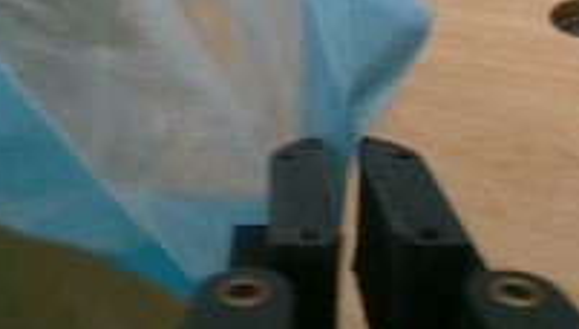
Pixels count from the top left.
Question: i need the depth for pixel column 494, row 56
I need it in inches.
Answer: Roughly 14.6 in from the viewpoint.

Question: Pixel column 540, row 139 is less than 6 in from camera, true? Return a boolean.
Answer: false

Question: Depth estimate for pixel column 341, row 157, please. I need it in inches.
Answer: Approximately 4.6 in.

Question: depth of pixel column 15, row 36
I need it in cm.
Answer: It's 11.9 cm away.

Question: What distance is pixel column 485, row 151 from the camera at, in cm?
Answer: 31.6 cm.

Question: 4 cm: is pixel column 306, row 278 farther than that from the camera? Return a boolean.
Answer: true

